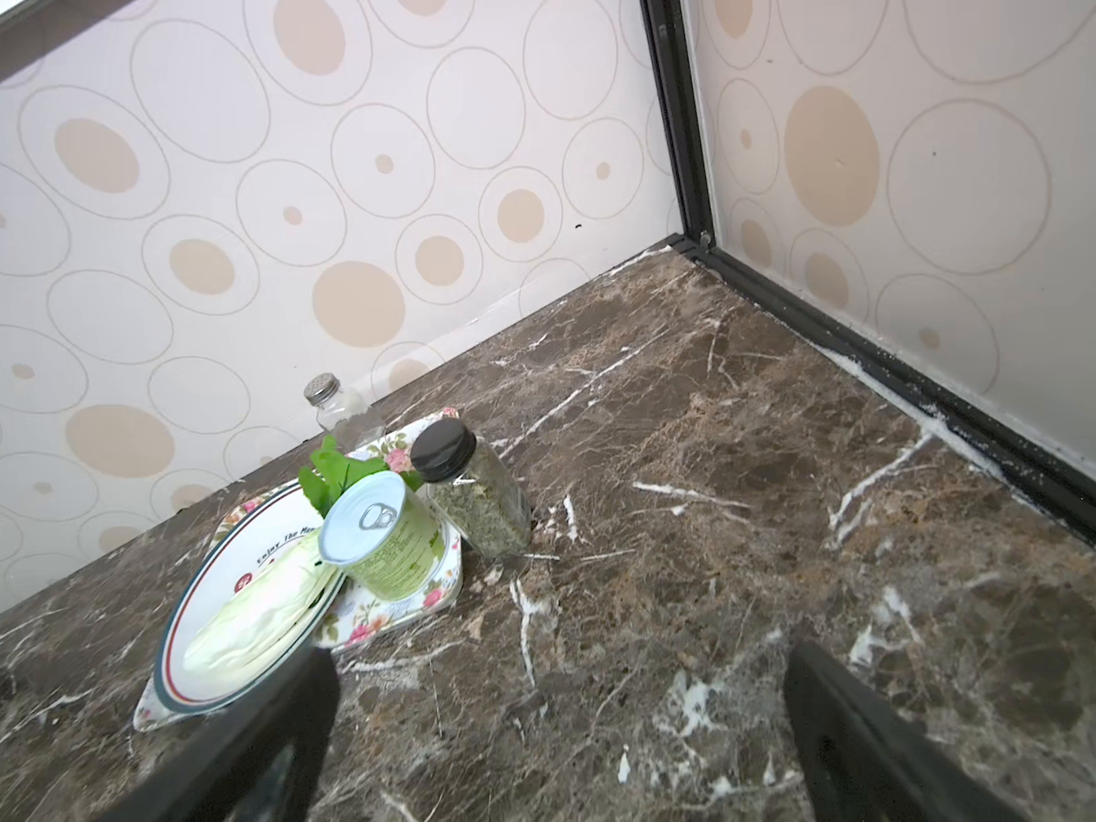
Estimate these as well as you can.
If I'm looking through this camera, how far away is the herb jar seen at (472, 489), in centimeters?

30.1

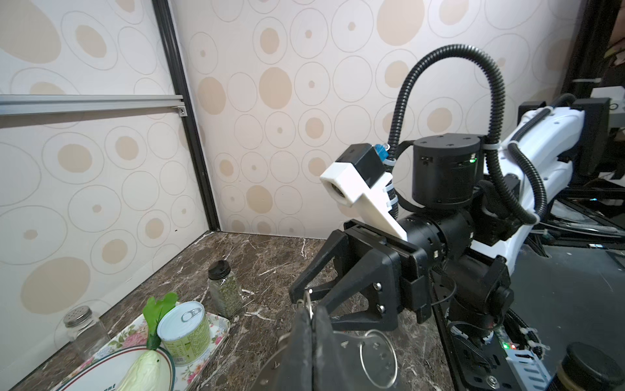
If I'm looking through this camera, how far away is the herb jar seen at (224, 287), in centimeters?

43.9

